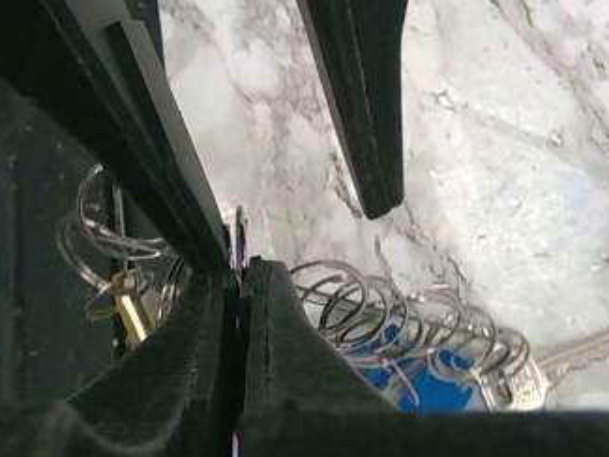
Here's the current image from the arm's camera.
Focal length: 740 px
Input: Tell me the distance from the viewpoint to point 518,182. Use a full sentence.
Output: As far as I can tell, point 518,182 is 10.9 inches from the camera.
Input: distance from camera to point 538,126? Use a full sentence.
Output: From the lens, point 538,126 is about 11.1 inches away.
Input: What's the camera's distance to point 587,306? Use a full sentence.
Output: Point 587,306 is at a depth of 10.1 inches.
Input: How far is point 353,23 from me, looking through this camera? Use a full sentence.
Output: The picture puts point 353,23 at a depth of 4.0 inches.
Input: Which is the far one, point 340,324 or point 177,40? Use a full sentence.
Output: Comparing point 177,40 and point 340,324, the more distant object is point 177,40.
